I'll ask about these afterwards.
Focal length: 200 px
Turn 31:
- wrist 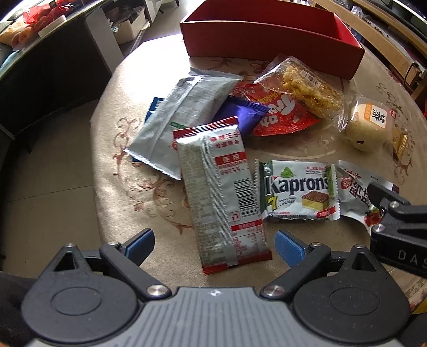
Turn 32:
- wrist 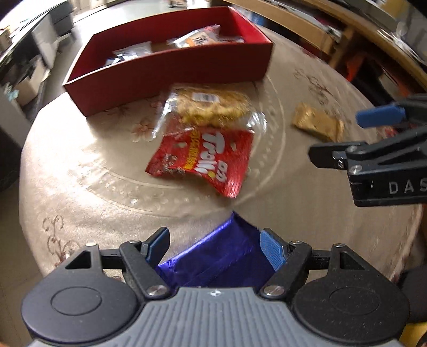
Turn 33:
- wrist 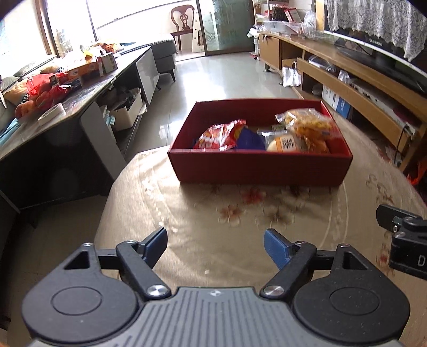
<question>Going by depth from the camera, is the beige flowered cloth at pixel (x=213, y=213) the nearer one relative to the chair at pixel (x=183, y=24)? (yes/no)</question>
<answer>Yes.</answer>
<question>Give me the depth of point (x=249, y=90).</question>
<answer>Approximately 120.9 cm.</answer>
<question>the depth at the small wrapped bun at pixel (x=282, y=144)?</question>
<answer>Approximately 29.5 cm.</answer>
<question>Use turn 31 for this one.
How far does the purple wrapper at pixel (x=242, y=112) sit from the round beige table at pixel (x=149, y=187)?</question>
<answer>Approximately 12.2 cm.</answer>
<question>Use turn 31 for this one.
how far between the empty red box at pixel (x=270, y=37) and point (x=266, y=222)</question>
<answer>Approximately 24.6 cm.</answer>
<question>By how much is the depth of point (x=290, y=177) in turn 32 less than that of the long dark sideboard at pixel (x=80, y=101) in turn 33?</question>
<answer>21.4 cm.</answer>
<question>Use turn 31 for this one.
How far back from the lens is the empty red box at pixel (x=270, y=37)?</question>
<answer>Approximately 21.4 cm.</answer>
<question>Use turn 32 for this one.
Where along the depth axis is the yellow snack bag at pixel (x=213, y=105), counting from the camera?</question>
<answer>Approximately 18.1 cm.</answer>
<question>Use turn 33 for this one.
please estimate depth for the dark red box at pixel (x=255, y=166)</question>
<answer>Approximately 27.8 cm.</answer>
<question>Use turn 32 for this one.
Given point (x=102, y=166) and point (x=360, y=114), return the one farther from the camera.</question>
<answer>Point (x=102, y=166).</answer>
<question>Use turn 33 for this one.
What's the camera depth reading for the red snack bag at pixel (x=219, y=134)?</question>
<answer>Approximately 31.5 cm.</answer>
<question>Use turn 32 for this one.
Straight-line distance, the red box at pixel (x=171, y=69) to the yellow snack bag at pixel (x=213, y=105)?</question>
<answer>Approximately 8.8 cm.</answer>
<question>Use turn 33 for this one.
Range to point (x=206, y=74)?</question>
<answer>Approximately 157.1 cm.</answer>
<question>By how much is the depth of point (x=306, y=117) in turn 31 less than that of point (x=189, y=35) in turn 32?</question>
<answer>3.0 cm.</answer>
